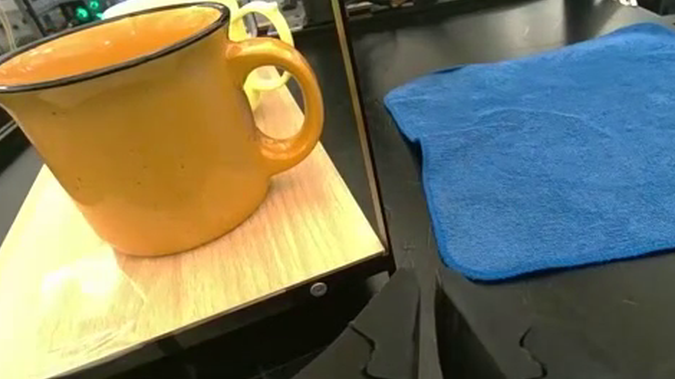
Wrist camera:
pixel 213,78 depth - 21.2 cm
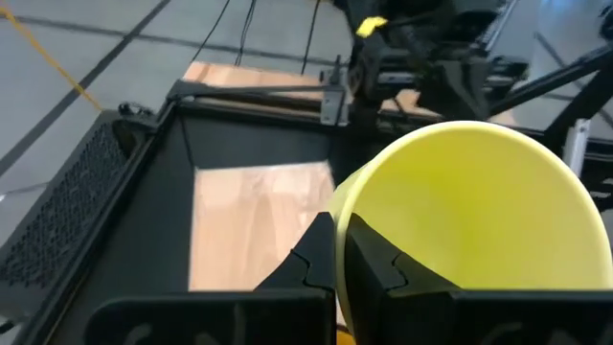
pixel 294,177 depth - 48.2 cm
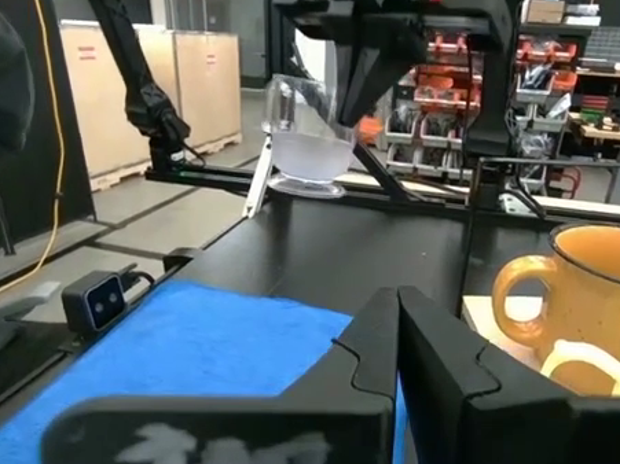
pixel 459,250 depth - 60.3 cm
